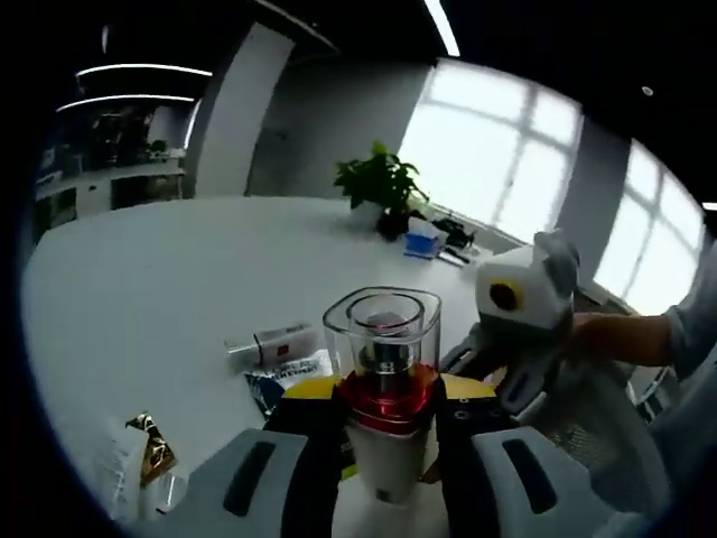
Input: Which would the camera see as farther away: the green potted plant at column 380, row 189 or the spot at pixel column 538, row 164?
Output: The spot at pixel column 538, row 164 is farther.
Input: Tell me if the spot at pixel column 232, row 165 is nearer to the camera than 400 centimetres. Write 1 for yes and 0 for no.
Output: 1
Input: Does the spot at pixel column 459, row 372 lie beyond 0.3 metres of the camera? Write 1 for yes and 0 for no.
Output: 0
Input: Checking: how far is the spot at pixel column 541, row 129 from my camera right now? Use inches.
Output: Somewhere near 63.7 inches.
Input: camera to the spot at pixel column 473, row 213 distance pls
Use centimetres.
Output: I'd estimate 214.2 centimetres.
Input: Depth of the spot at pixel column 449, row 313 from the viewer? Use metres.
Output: 0.527 metres or so.
